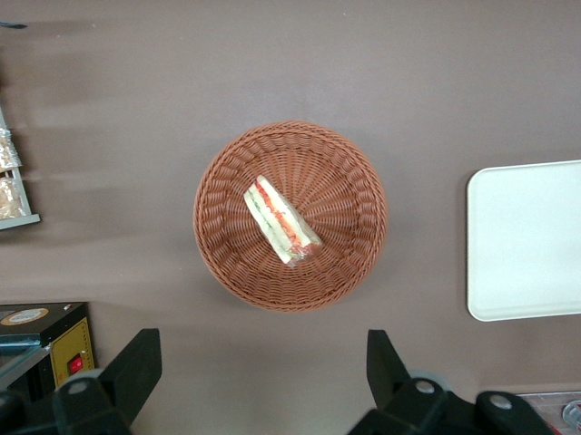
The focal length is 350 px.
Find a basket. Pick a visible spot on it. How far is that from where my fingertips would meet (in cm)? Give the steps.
Where the fingertips would meet: pixel (266, 334), depth ≈ 16.3 cm
Basket: pixel (321, 172), depth ≈ 56.1 cm
Ahead = object depth - fingertip depth = 56.1 - 16.3 = 39.8 cm
Right of the fingertips ≈ 5.8 cm
Down from the fingertips ≈ -13.1 cm
Total distance = √(ahead² + right² + down²) = √(39.8² + 5.8² + (-13.1)²) = 42.3 cm
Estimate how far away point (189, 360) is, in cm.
63.4
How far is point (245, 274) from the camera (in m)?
0.579
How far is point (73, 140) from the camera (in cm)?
57.0
